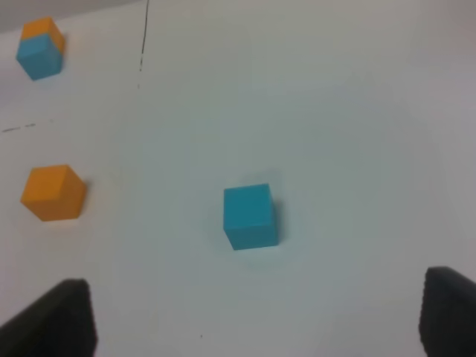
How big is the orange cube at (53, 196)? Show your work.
Real size ≈ 5.4 cm
Edges: (51, 166), (56, 220)
Size in pixels = sqrt((56 - 51)^2 + (220 - 166)^2) = 54 px
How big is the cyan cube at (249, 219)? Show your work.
Real size ≈ 5.5 cm
Edges: (245, 187), (253, 248)
Size in pixels = sqrt((253 - 245)^2 + (248 - 187)^2) = 62 px
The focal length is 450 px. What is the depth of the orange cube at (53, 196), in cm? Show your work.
Depth = focal length * real size / size in pixels = 450 * 5.4 / 54 = 45.0 cm
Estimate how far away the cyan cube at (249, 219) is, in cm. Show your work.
Depth = focal length * real size / size in pixels = 450 * 5.5 / 62 = 39.9 cm
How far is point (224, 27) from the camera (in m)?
0.599
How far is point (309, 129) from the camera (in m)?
0.468
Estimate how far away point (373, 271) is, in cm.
36.8
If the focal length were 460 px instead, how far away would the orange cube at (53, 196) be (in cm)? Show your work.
Depth = focal length * real size / size in pixels = 460 * 5.4 / 54 = 46.0 cm
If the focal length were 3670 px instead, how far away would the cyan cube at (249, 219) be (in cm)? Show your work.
Depth = focal length * real size / size in pixels = 3670 * 5.5 / 62 = 325.6 cm
